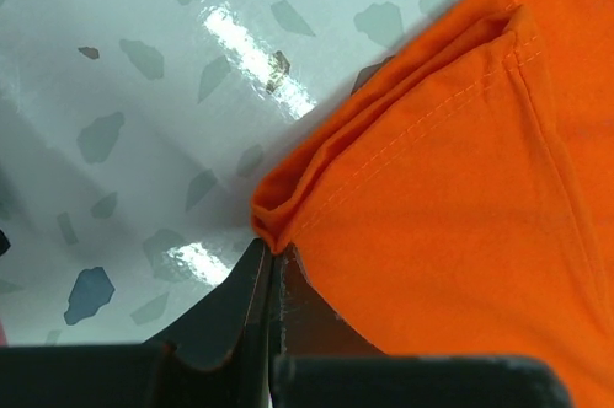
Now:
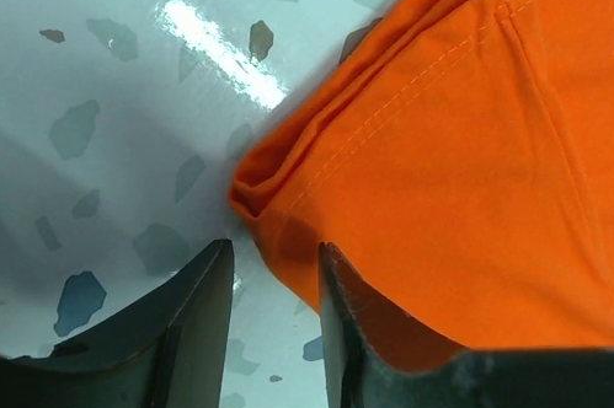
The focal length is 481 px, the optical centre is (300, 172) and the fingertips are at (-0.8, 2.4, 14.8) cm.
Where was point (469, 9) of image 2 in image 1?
[476, 56]
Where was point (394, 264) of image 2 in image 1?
[391, 291]
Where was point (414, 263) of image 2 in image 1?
[410, 292]
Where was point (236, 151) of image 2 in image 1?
[247, 170]
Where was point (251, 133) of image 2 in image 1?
[262, 154]
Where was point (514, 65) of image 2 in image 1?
[520, 112]
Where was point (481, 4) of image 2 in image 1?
[488, 52]
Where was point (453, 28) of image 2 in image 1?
[460, 73]
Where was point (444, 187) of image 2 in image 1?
[446, 224]
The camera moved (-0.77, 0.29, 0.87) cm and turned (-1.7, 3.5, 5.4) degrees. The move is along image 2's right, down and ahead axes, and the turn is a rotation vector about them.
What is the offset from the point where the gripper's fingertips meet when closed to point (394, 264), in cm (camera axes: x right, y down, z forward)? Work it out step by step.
Match in image 1: (391, 291)
Lens distortion: small
Without the rotation = (391, 291) rotated by (1.7, -3.5, -5.4) degrees = (370, 267)
Parallax in x = 370 − 394 = -24 px
Pixels from centre = 370 − 300 = 70 px
Depth = (focal length × move right − pixels from centre × move ahead) ÷ parallax = (481 × (-0.77) − 70 × 0.87) ÷ (-24) = (-370.37 − 60.9) ÷ (-24) = -431.27 ÷ (-24) = 18.0 cm
Right of the camera = (x − centre x) × depth ÷ focal length = (394 − 300) × 18.0 ÷ 481 = 3.5 cm
Down from the camera = (y − centre y) × depth ÷ focal length = (264 − 172) × 18.0 ÷ 481 = 3.4 cm
Offset = (right, down, depth) − fingertips = (3.5, 3.4, 18.0) − (-0.8, 2.4, 14.8) = (4.3, 1.0, 3.2) cm
Between the fingers? no
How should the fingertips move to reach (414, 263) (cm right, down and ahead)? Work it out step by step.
Match in image 1: (410, 292)
Lens distortion: small
Without the rotation = (410, 292) rotated by (1.7, -3.5, -5.4) degrees = (389, 266)
Parallax in x = 389 − 414 = -25 px
Pixels from centre = 389 − 300 = 89 px
Depth = (focal length × move right − pixels from centre × move ahead) ÷ parallax = (481 × (-0.77) − 89 × 0.87) ÷ (-25) = (-370.37 − 77.43) ÷ (-25) = -447.8 ÷ (-25) = 17.9 cm
Right of the camera = (x − centre x) × depth ÷ focal length = (414 − 300) × 17.9 ÷ 481 = 4.2 cm
Down from the camera = (y − centre y) × depth ÷ focal length = (263 − 172) × 17.9 ÷ 481 = 3.4 cm
Offset = (right, down, depth) − fingertips = (4.2, 3.4, 17.9) − (-0.8, 2.4, 14.8) = (5.0, 1.0, 3.1) cm
Between the fingers? no
